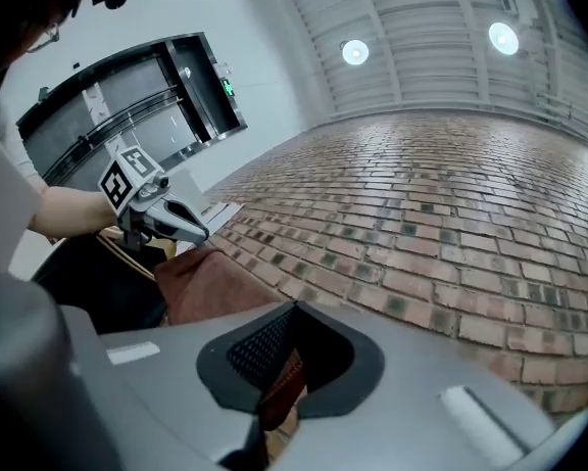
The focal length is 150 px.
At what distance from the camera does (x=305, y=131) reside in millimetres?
3243

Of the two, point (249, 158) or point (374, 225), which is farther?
point (249, 158)

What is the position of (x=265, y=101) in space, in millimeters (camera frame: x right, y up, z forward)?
(-565, 2594, 2387)

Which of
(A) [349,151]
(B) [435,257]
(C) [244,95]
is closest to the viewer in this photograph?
(B) [435,257]

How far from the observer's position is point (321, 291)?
1.245 ft

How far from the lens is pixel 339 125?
2381 mm

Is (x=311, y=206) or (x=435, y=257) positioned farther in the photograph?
(x=311, y=206)

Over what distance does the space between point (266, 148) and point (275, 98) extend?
1.140 metres

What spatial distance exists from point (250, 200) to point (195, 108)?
6.744 feet

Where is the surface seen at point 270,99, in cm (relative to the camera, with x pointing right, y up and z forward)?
(-49.5, 269.0, 242.5)

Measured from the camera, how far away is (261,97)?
229.7 cm

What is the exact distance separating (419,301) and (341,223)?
0.343m

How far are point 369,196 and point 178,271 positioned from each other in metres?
0.656

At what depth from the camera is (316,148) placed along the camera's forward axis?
148.1 cm

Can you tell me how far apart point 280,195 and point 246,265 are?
49.7cm

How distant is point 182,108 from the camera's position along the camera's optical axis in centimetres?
161.2

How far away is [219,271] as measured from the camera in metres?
0.216

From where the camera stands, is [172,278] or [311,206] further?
[311,206]

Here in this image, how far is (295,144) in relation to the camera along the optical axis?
2.145 metres

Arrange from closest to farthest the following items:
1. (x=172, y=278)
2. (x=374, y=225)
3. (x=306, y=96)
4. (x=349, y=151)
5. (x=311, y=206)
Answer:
1. (x=172, y=278)
2. (x=374, y=225)
3. (x=311, y=206)
4. (x=349, y=151)
5. (x=306, y=96)

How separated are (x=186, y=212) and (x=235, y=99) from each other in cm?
293.8

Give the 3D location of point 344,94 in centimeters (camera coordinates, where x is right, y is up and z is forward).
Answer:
(126.7, 355.1, 292.1)

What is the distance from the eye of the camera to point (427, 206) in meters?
0.421
